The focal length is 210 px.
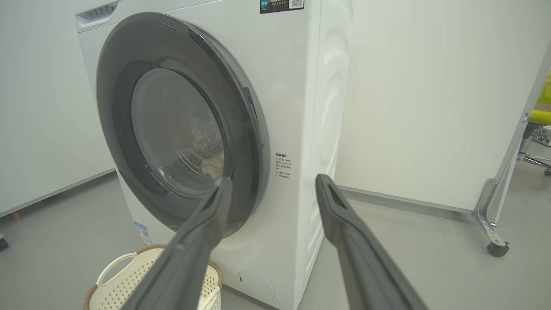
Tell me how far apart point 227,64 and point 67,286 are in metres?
0.86

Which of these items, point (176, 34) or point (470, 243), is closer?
point (176, 34)

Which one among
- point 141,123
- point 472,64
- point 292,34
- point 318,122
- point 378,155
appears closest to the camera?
point 292,34

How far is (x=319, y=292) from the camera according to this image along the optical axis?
0.62m

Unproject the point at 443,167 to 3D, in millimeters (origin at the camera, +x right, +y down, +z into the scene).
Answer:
(690, 62, 857)

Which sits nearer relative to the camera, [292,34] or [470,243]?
[292,34]

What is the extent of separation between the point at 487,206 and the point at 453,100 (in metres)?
0.47

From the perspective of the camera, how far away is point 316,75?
0.34 meters

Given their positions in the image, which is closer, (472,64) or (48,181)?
(472,64)

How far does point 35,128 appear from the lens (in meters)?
0.91

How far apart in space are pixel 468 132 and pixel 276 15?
2.920 ft

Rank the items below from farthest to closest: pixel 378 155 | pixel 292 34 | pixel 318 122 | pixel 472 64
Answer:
pixel 378 155 > pixel 472 64 > pixel 318 122 > pixel 292 34

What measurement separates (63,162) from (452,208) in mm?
1841

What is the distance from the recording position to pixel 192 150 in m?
0.54

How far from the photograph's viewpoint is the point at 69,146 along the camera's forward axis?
1051 millimetres

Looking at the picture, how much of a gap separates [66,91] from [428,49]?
1585 mm

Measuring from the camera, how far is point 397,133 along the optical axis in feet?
2.88

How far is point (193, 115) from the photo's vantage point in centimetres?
48.3

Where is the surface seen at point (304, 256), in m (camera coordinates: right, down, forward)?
(0.072, 0.253, 0.515)

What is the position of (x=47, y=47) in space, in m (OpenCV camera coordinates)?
(-1.020, -0.475, 0.905)

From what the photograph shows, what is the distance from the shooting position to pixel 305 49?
29.4 centimetres

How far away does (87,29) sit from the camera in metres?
0.43

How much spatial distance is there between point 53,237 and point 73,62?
817 millimetres
